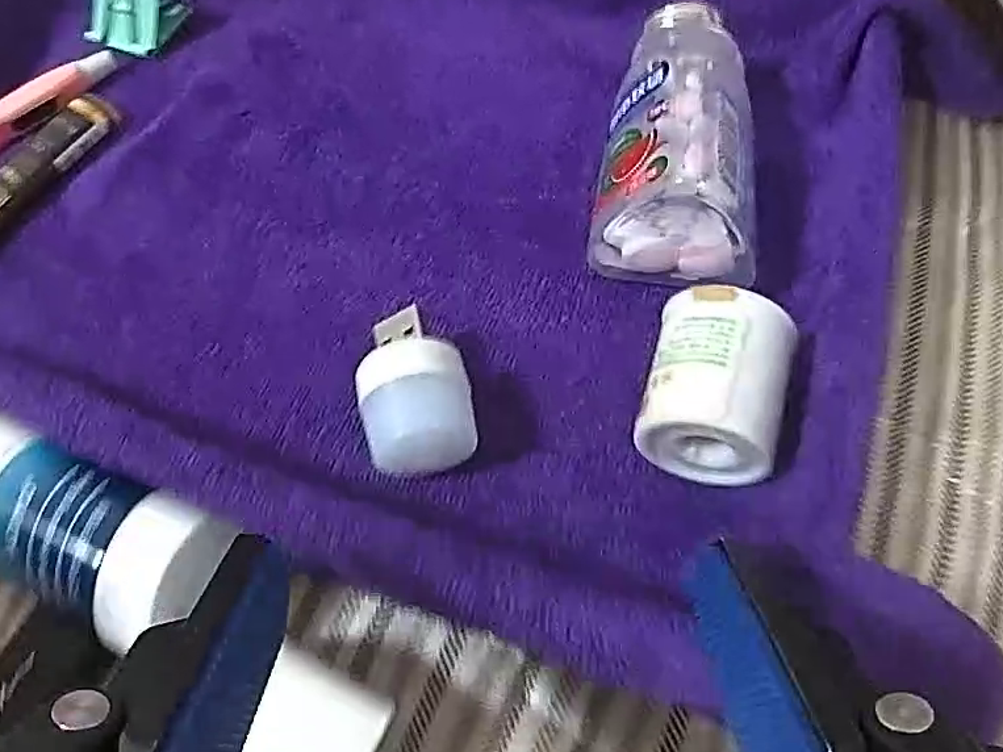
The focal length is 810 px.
### Quick check: width of the white roll at <721, 366> (meters)? Reply in plain English.
The real-world width of the white roll at <721, 366> is close to 0.027 m.

### Please tell me how long the white roll at <721, 366> is. (in meters) Reply in plain English.
Lengthwise, the white roll at <721, 366> comes in at around 0.040 m.

### Work out how far the white roll at <721, 366> is from the camera's viewpoint. (in meters) Reply in plain English.
The white roll at <721, 366> lies at roughly 0.150 m from the camera.

